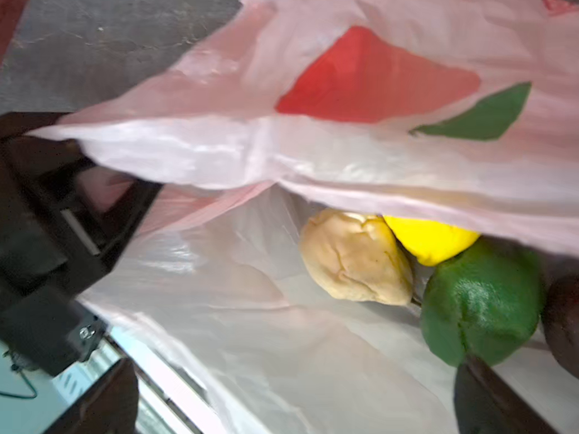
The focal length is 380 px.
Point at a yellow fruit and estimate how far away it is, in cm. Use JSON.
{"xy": [433, 240], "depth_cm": 23.9}
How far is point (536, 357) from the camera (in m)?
0.26
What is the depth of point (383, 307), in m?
0.29
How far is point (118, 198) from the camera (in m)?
0.18
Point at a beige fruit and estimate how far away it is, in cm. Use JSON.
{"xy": [351, 254], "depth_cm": 25.5}
